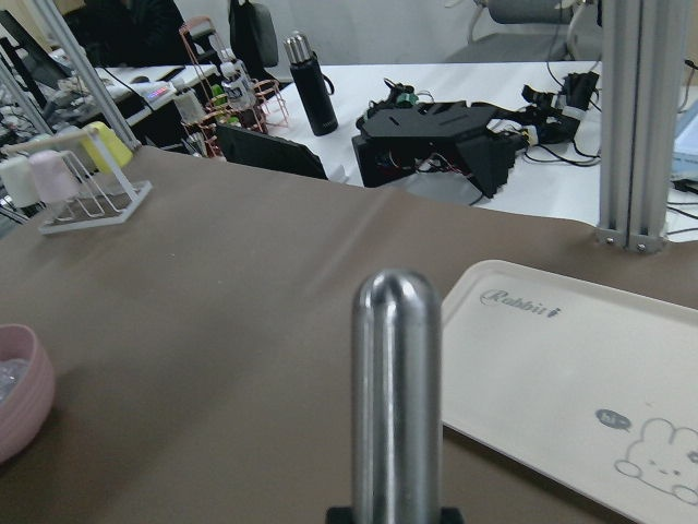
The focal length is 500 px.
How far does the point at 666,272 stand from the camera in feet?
1.76

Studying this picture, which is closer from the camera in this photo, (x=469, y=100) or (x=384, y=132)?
(x=384, y=132)

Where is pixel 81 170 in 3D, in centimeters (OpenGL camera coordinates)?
(-54.5, 18.1, -102.1)

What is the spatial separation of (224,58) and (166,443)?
1050mm

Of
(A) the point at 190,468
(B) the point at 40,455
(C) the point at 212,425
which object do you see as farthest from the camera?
(B) the point at 40,455

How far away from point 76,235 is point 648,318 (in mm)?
1024

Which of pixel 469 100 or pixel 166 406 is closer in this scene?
pixel 166 406

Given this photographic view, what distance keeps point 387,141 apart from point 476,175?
6.92 inches

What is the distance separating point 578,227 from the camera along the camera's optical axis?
24.59 inches

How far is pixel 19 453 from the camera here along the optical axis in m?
0.62

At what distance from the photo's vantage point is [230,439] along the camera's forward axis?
1.795 ft

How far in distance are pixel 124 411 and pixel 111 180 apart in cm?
73.2

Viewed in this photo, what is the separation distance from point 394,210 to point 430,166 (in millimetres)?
292

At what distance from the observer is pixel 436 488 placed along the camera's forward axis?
0.342 ft

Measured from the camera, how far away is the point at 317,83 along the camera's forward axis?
48.02 inches

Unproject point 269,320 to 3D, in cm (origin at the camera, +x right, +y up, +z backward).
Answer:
(-10.7, -8.0, -67.4)

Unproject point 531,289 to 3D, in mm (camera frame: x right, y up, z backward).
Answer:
(207, -34, -577)

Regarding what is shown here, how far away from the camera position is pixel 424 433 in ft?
0.34

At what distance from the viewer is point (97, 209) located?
1.09 metres

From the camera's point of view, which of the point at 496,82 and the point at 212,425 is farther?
the point at 496,82

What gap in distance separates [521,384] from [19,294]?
2.919 feet

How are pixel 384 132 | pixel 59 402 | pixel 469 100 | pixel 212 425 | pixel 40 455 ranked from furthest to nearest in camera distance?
pixel 469 100
pixel 384 132
pixel 59 402
pixel 40 455
pixel 212 425

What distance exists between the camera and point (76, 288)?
2.891ft
